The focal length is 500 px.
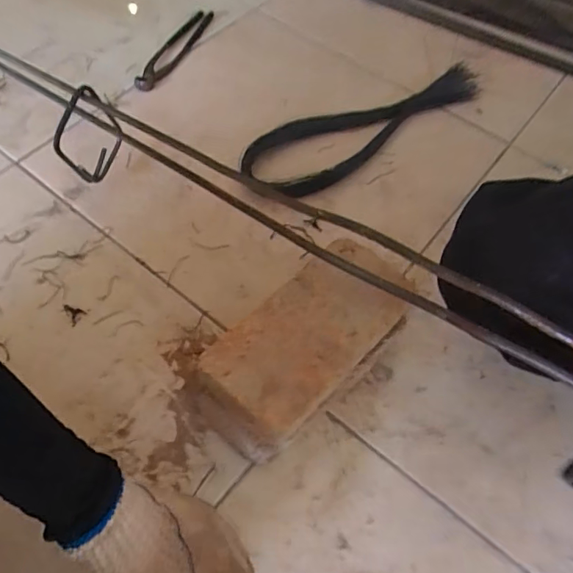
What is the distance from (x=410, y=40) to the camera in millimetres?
867

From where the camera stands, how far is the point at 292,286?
1.616 feet

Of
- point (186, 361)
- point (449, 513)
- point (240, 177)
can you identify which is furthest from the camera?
point (186, 361)

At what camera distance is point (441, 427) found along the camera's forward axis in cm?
53.8

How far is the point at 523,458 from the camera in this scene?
1.731ft

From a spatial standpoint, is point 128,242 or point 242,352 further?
point 128,242

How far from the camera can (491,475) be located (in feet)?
1.695

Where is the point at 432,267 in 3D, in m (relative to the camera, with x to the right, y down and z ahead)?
(0.108, -0.014, 0.375)

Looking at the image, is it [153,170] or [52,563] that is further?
[153,170]

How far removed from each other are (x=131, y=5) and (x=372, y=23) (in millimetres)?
497

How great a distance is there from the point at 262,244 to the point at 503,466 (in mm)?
361

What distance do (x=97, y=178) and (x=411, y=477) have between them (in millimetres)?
498

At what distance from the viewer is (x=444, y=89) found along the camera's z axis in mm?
805

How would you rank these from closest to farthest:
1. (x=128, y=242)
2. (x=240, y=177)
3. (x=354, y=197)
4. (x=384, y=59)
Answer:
1. (x=240, y=177)
2. (x=128, y=242)
3. (x=354, y=197)
4. (x=384, y=59)

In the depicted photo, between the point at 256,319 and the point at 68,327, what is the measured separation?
9.20 inches

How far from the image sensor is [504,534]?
0.490 metres

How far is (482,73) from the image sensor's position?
32.28 inches

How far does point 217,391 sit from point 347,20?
75.9 centimetres

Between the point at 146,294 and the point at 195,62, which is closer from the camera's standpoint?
the point at 146,294

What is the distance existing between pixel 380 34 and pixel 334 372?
2.305ft

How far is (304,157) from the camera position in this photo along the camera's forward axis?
2.396 feet

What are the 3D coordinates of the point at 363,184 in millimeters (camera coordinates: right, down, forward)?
(106, -141, 694)

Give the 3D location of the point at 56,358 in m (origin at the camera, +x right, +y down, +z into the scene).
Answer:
(-0.247, 0.078, 0.536)
